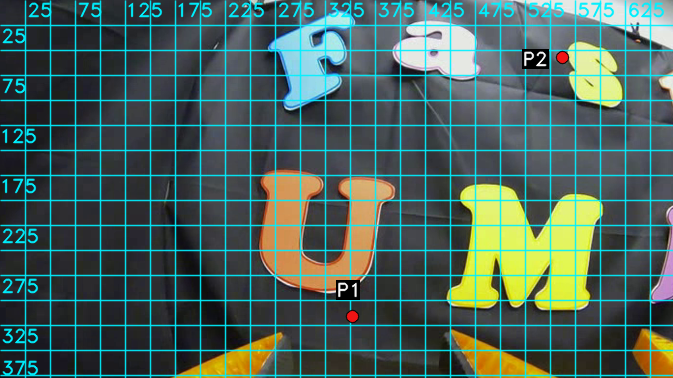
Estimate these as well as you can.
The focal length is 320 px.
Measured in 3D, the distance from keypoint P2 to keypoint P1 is 92.2 centimetres.
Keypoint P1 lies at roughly 60.8 centimetres from the camera.
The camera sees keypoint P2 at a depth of 59.7 centimetres.
